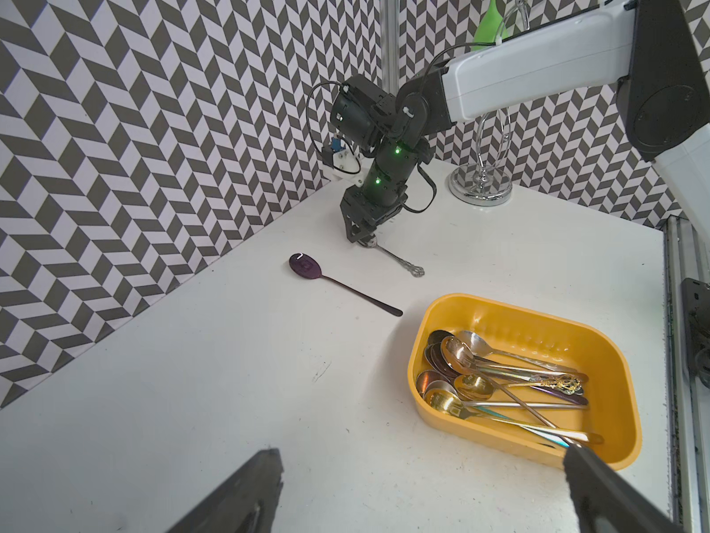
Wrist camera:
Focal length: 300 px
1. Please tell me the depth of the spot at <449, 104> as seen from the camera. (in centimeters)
I'd say 35.4 centimeters.
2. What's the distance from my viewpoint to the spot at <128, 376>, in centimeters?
It's 43.4 centimeters away.
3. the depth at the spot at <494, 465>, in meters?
Around 0.296 meters.
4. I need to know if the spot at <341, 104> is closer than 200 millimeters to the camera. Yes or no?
no
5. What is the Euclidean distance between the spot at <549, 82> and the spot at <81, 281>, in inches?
23.9 inches or so.
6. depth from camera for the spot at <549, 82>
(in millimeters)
Estimated at 290 millimeters.
